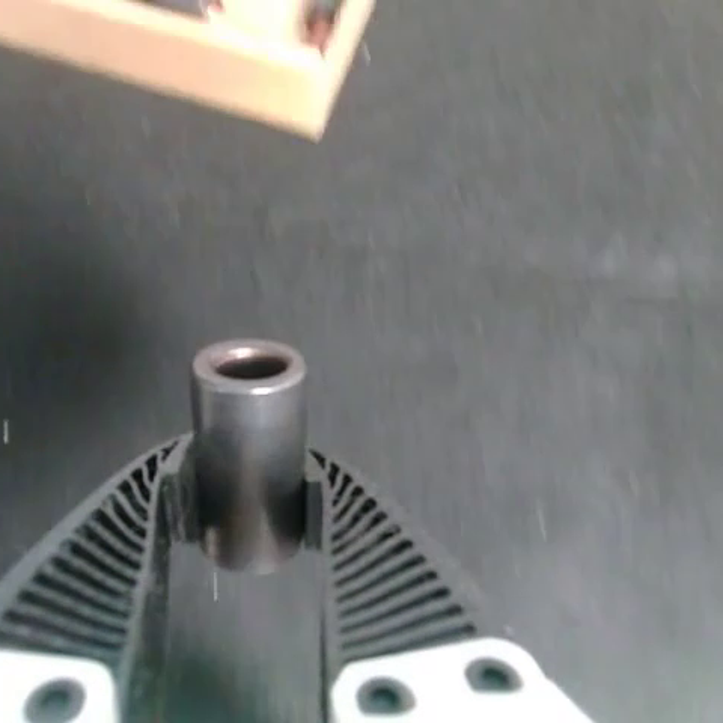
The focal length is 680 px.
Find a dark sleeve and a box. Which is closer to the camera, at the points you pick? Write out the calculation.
Dark sleeve: at (249, 443), depth ≈ 11.4 cm
Box: at (238, 82), depth ≈ 25.6 cm
Comparison: 11.4 < 25.6
Closer: dark sleeve
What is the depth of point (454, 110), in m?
0.276
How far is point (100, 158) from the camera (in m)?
0.277
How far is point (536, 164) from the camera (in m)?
0.268
